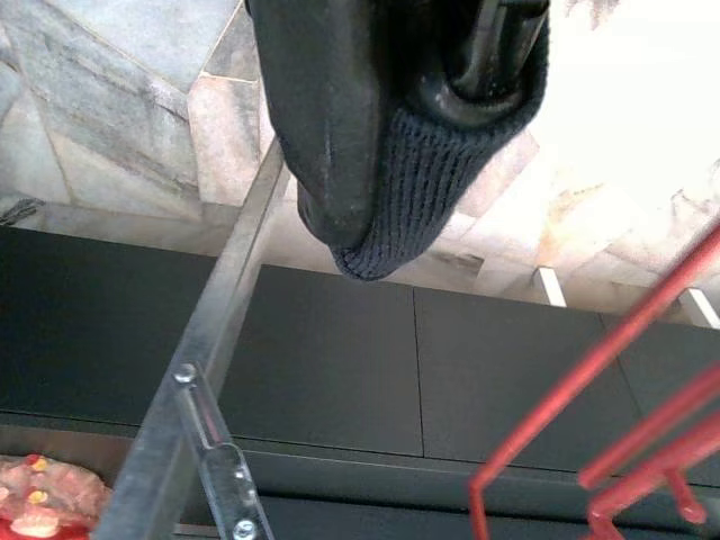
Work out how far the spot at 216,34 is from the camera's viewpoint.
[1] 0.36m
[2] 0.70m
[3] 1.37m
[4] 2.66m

2

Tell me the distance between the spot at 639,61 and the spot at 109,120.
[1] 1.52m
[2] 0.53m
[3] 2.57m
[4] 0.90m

4

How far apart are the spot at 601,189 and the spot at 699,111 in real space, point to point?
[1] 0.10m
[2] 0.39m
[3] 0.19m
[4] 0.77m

3

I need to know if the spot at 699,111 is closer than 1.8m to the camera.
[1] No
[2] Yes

2

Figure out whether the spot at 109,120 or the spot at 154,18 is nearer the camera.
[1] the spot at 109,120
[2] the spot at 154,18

2

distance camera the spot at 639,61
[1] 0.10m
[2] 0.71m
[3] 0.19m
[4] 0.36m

2

